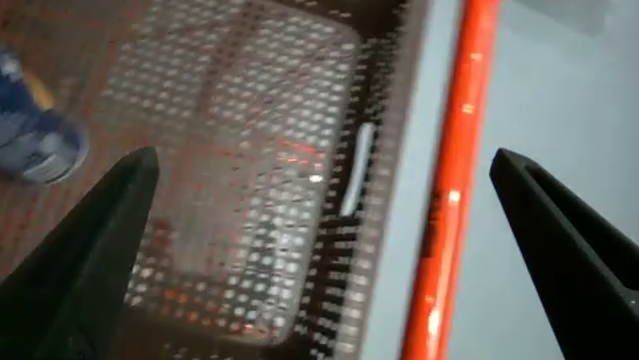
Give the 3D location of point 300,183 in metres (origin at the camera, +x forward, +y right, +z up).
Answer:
(0.368, -0.016, -0.003)

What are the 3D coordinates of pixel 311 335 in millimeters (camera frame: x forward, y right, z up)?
(312, -6, -110)

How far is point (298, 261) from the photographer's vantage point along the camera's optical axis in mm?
353

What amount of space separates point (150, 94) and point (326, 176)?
164mm

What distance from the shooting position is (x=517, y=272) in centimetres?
119.5

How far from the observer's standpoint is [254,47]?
38.8cm

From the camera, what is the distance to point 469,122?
0.965ft

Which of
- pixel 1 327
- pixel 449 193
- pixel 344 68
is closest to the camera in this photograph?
pixel 1 327

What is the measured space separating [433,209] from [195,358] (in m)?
0.185

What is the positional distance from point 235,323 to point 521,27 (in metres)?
1.431

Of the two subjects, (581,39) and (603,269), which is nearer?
(603,269)

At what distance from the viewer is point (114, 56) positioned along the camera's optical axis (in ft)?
1.179

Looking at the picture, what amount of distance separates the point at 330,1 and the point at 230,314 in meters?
0.282

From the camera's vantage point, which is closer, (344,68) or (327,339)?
(327,339)

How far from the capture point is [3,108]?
0.217 meters

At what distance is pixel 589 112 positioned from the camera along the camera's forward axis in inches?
55.99

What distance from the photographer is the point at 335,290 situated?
11.84 inches

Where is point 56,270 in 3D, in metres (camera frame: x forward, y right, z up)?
(0.074, -0.046, -0.016)

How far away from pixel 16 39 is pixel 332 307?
330 millimetres

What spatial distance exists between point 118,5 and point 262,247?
0.243 m

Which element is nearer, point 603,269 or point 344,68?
point 603,269

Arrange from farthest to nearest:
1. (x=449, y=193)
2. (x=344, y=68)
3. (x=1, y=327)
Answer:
(x=344, y=68)
(x=449, y=193)
(x=1, y=327)

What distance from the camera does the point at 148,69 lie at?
1.194ft
